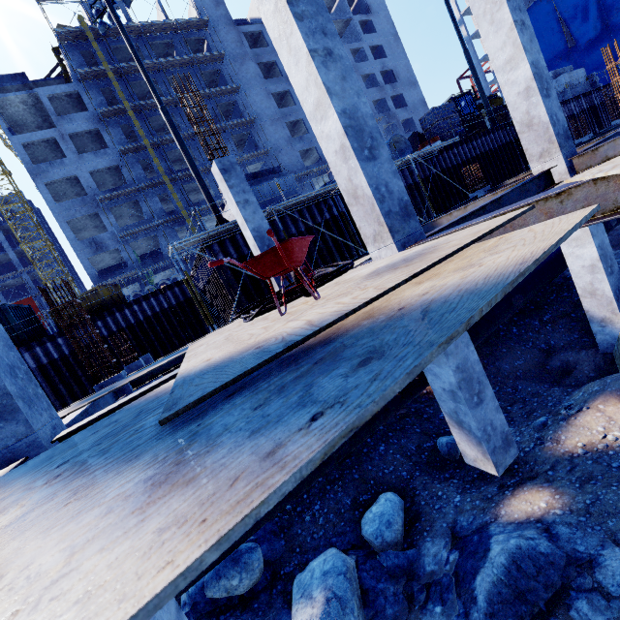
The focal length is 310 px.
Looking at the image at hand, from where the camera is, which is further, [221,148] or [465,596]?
[221,148]

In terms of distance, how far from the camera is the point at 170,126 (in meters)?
13.0

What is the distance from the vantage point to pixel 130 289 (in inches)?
1438

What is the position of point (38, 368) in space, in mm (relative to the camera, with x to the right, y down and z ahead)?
(-14258, 3075, 16266)

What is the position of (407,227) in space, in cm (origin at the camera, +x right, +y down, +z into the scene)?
(141, -120, 450)

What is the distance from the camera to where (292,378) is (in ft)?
3.68

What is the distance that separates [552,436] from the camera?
568 cm

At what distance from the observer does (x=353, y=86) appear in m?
4.31

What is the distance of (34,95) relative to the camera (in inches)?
1205

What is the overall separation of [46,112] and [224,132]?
60.0 feet

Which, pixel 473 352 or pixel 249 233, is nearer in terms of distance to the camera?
pixel 473 352

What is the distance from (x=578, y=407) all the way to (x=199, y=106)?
1143cm

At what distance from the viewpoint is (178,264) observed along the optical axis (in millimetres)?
34281

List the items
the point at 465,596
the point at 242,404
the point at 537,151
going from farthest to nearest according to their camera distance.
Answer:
the point at 537,151 > the point at 465,596 > the point at 242,404

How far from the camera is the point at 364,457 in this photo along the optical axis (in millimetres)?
7109

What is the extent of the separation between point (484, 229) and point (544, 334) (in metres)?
9.29

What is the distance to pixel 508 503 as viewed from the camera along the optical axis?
16.0ft

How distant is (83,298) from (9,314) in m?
3.37

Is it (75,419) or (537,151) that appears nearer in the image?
(75,419)

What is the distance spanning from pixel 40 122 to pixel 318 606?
48568 mm

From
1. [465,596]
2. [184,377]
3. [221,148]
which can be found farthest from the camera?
[221,148]

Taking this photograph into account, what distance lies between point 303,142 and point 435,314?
1845 inches

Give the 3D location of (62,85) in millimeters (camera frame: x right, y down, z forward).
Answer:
(-24914, -22574, 31203)
